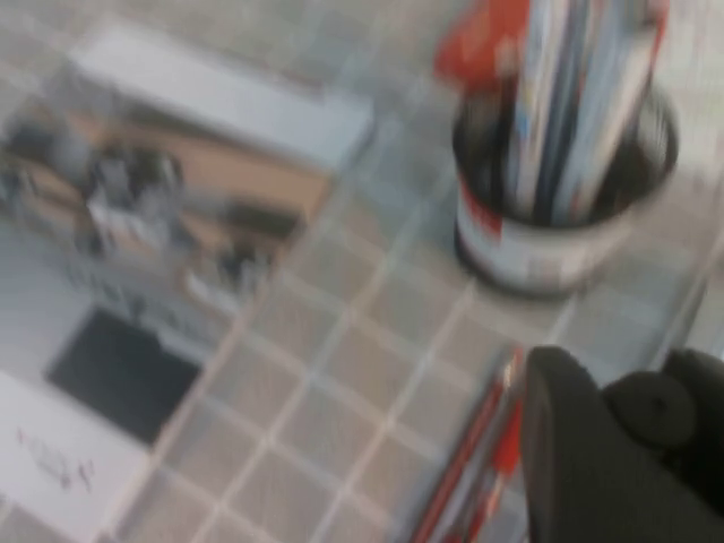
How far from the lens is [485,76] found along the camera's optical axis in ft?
1.321

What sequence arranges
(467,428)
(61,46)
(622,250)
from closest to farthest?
(467,428), (622,250), (61,46)

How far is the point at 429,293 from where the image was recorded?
0.367m

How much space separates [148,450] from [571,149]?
9.62 inches

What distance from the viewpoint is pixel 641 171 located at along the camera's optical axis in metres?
0.305

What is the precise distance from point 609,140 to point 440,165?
0.123m

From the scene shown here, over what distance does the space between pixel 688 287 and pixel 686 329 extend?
24mm

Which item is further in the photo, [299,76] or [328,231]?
[299,76]

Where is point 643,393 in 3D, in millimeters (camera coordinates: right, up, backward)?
(46, -18, -110)

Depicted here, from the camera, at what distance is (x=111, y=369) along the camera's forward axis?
14.23 inches

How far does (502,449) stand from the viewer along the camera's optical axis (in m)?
0.323

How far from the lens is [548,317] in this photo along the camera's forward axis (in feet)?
1.169

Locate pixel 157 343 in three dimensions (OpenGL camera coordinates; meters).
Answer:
(-0.104, -0.034, -0.364)

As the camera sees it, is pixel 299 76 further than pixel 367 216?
Yes

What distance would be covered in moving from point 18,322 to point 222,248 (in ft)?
0.388

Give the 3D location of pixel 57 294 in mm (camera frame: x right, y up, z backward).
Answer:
(-165, -9, -384)

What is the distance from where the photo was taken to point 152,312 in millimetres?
372

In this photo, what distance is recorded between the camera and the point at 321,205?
39.0cm

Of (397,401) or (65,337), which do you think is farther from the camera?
(65,337)

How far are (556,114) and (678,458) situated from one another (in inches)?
8.41

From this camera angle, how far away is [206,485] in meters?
0.333

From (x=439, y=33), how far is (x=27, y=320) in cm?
30.2

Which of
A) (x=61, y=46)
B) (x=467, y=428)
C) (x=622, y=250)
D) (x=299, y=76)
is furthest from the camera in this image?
(x=61, y=46)
